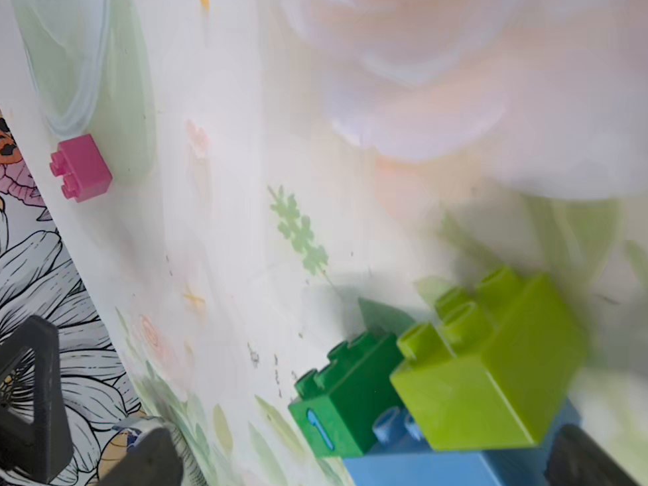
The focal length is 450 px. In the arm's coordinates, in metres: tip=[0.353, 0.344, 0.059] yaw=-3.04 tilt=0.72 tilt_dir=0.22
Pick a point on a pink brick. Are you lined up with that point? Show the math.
Pink brick: pixel (81, 167)
Going straight down, the gripper lands at: (418, 381)
Error right in the picture ≈ -0.283 m
Error up in the picture ≈ -0.054 m, ignoring height (the point only appears above the landing spot because of the viewpoint)
Picture right, in the arm's axes = (cos(yaw), sin(yaw)) = (cos(-3.04), sin(-3.04)) = (-0.995, -0.101)
Picture up, in the arm's axes = (-sin(yaw), cos(yaw)) = (0.101, -0.995)
Move = error right × picture right + error up × picture up = -0.283 × (-0.995, -0.101) + (-0.054) × (0.101, -0.995) = (0.276, 0.082) m
Goal = tip + move = (0.353, 0.344) + (0.276, 0.082) = (0.629, 0.426) m
Length of the move = √(0.276² + 0.082²) = 0.288 m
Lined up (within 0.02 m)? 0.288 ≥ 0.02, so no
